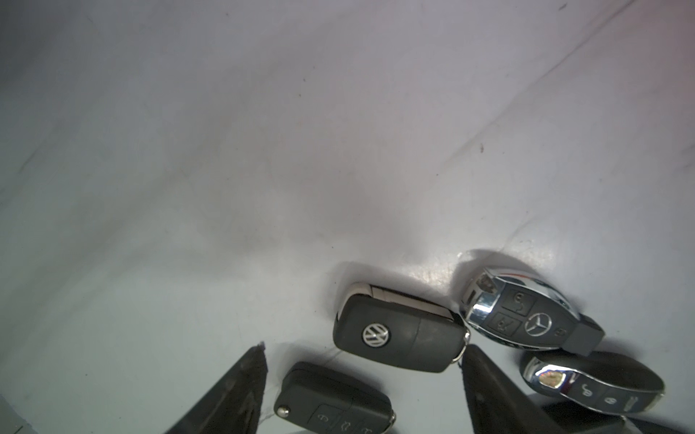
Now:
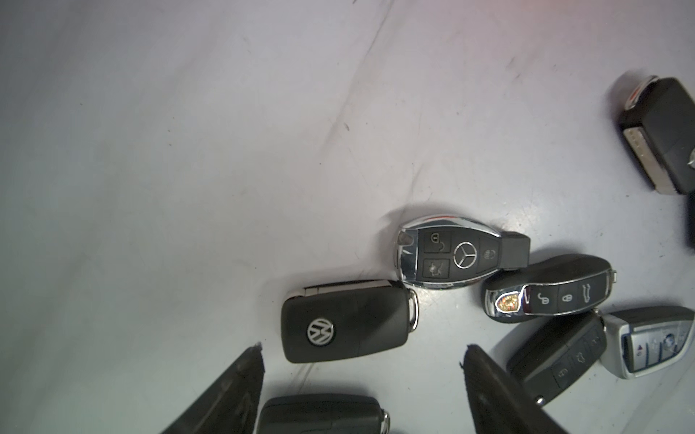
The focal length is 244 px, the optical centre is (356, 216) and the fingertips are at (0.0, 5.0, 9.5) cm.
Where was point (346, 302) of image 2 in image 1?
[408, 320]
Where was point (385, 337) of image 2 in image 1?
[428, 360]
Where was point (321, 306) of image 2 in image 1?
[386, 314]
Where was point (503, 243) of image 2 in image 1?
[577, 327]
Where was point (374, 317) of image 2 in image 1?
[426, 341]
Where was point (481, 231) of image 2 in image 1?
[565, 309]
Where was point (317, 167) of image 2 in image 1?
[433, 178]
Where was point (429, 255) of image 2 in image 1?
[504, 311]
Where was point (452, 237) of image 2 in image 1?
[534, 303]
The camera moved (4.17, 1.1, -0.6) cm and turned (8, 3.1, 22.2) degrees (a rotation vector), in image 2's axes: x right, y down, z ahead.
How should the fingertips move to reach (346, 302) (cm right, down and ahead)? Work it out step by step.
In image 1: (408, 320)
Lens distortion: small
Without the rotation = (408, 320) rotated by (-8, -3.1, -22.2) degrees = (441, 333)
Parallax in x = 441 - 346 = 95 px
Pixels from centre = 441 - 356 = 85 px
Depth = (focal length * move right - pixels from centre * move ahead) / parallax = (244 * 4.17 - 85 * (-0.6)) / 95 = (1017.48 - (-51)) / 95 = 1068.48 / 95 = 11.2 cm
Right of the camera: about -0.5 cm
Down from the camera: about 3.7 cm
Offset = (right, down, depth) - fingertips = (-0.5, 3.7, 11.2) - (0.0, 5.0, 9.5) = (-0.5, -1.3, 1.7) cm
Would the fingertips close on that exact spot? no
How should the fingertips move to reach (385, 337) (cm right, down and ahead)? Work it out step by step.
In image 1: (428, 360)
Lens distortion: small
Without the rotation = (428, 360) rotated by (-8, -3.1, -22.2) degrees = (479, 366)
Parallax in x = 479 - 385 = 94 px
Pixels from centre = 479 - 356 = 123 px
Depth = (focal length * move right - pixels from centre * move ahead) / parallax = (244 * 4.17 - 123 * (-0.6)) / 94 = (1017.48 - (-73.8)) / 94 = 1091.28 / 94 = 11.6 cm
Right of the camera: about 1.3 cm
Down from the camera: about 5.4 cm
Offset = (right, down, depth) - fingertips = (1.3, 5.4, 11.6) - (0.0, 5.0, 9.5) = (1.3, 0.4, 2.1) cm
Would the fingertips close on that exact spot? no
